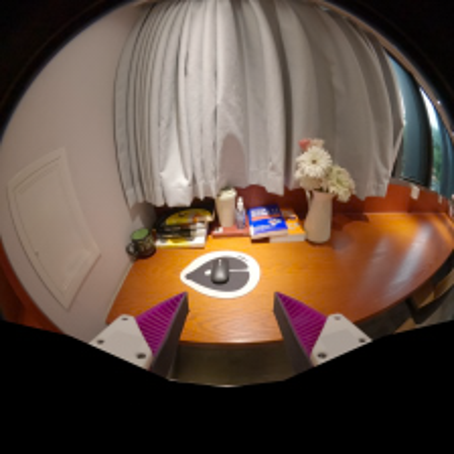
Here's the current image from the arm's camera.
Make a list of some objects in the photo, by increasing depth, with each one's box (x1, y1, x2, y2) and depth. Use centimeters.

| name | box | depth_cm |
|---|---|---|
| white flower | [296, 144, 332, 178] | 48.6 |
| white flower | [322, 164, 355, 203] | 48.9 |
| white flower | [310, 138, 324, 148] | 49.5 |
| white flower | [294, 168, 322, 191] | 53.9 |
| black computer mouse | [211, 257, 229, 284] | 55.0 |
| black and white mouse pad | [180, 251, 259, 298] | 58.6 |
| white flower vase | [304, 191, 334, 243] | 61.7 |
| green mug | [126, 229, 156, 259] | 63.2 |
| white cup | [215, 188, 237, 227] | 68.5 |
| orange book | [270, 207, 306, 243] | 70.5 |
| clear spray bottle | [235, 197, 245, 229] | 70.8 |
| blue book | [247, 205, 288, 239] | 72.6 |
| red book | [211, 217, 249, 239] | 74.7 |

